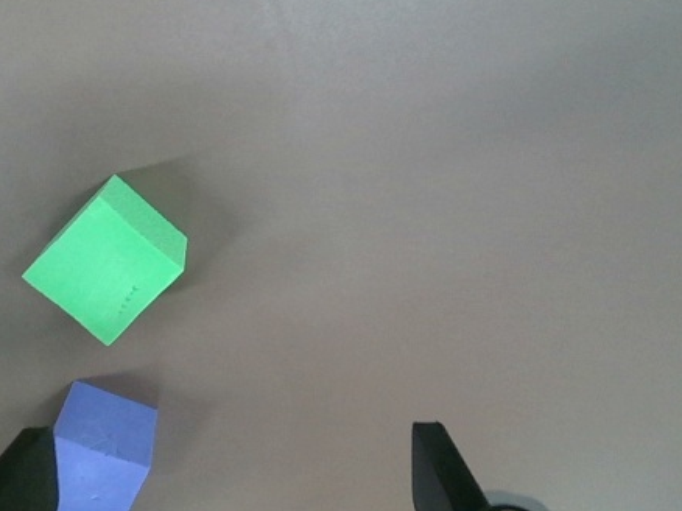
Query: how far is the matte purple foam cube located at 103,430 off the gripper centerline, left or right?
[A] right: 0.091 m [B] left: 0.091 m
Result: [B] left: 0.091 m
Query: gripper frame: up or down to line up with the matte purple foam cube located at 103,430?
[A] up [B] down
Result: [B] down
